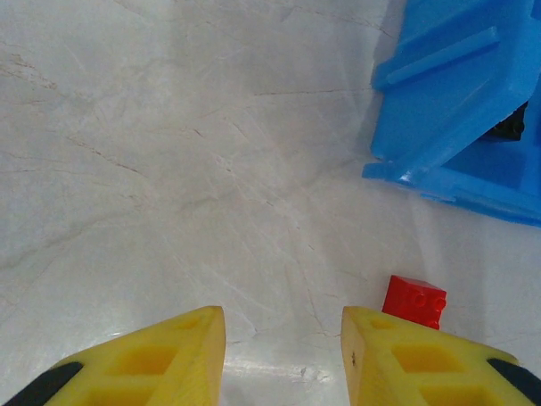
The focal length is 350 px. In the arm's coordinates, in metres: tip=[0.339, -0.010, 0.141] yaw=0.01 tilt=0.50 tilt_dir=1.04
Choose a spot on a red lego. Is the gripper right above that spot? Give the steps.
Red lego: at (414, 301)
Spot straight below the gripper: (226, 246)
Error right in the picture ~ 0.116 m
Error up in the picture ~ -0.038 m
Picture right, in the arm's axes = (cos(yaw), sin(yaw)) = (cos(0.01), sin(0.01)) = (1.000, 0.010)
Picture up, in the arm's axes = (-sin(yaw), cos(yaw)) = (-0.010, 1.000)
Move = error right * picture right + error up * picture up = 0.116 * (1.000, 0.010) + (-0.038) * (-0.010, 1.000) = (0.116, -0.037) m
New position = tip + move = (0.339, -0.010) + (0.116, -0.037) = (0.455, -0.047) m
Distance to move = sqrt(0.116**2 + (-0.037)**2) = 0.122 m
Lined up (within 0.02 m)? 0.122 >= 0.02, so no
